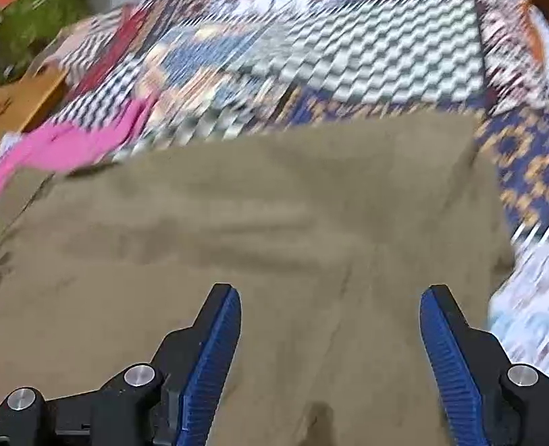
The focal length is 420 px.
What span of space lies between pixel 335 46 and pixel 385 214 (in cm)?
27.7

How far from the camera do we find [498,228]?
22.7 centimetres

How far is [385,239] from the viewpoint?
24.8 cm

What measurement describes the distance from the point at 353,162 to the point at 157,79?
1.077ft

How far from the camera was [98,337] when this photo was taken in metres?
0.22

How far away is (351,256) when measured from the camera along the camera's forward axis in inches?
9.92

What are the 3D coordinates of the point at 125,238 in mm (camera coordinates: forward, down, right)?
(278, 12, -104)

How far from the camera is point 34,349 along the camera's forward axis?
22.0 cm

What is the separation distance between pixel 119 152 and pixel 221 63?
0.15m

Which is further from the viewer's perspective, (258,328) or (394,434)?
(258,328)

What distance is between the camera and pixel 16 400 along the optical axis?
0.07 m

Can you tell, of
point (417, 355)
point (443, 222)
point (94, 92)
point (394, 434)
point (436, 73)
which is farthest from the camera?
point (94, 92)

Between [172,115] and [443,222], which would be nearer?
[443,222]

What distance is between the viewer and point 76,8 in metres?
1.47

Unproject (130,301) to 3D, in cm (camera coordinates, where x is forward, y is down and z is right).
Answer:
(23.6, 4.7, -8.6)

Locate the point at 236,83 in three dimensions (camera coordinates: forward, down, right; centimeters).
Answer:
(39.7, -13.7, -4.0)

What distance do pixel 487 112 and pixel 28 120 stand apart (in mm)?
788

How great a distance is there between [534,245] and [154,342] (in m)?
0.23

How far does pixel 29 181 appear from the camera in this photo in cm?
32.5

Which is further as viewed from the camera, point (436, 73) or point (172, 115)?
point (172, 115)

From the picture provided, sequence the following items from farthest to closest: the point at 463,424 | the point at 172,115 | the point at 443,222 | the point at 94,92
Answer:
1. the point at 94,92
2. the point at 172,115
3. the point at 443,222
4. the point at 463,424

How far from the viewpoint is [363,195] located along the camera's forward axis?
266mm

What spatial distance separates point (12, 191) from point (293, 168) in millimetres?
252
